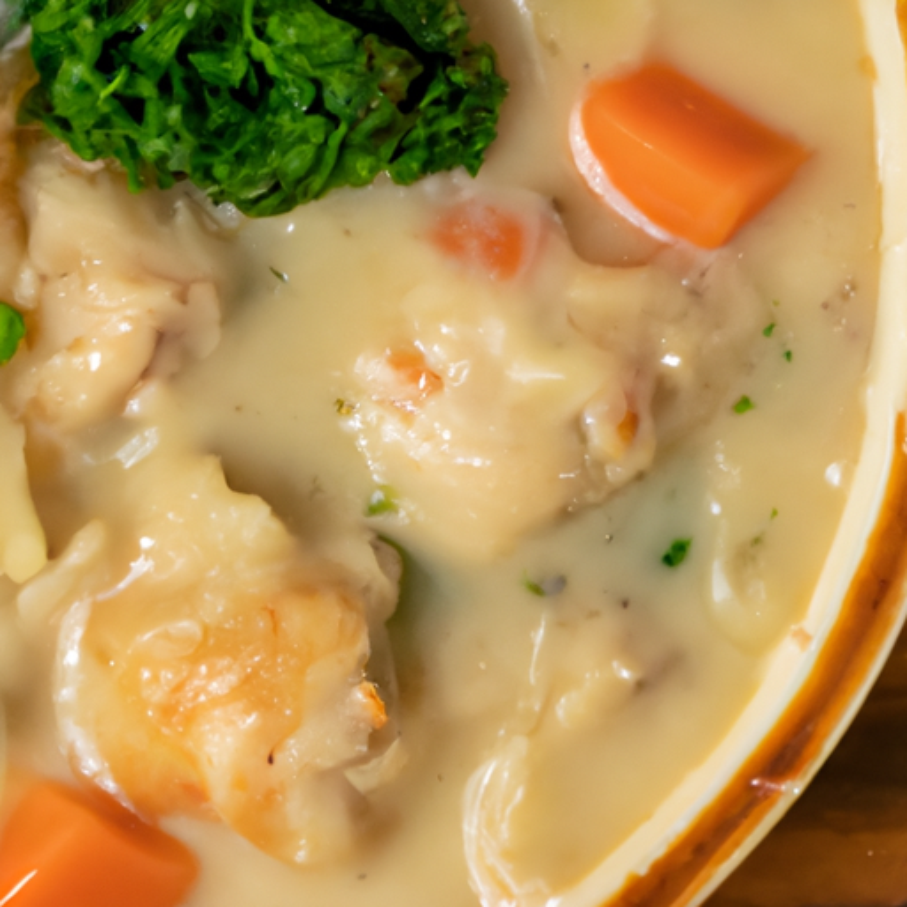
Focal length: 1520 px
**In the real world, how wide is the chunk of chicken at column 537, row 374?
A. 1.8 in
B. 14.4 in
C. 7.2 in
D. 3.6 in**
A

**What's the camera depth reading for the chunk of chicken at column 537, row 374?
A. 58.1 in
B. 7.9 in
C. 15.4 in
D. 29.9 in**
B

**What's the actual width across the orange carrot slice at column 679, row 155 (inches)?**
0.8 in

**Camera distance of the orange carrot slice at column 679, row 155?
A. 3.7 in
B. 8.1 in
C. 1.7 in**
B

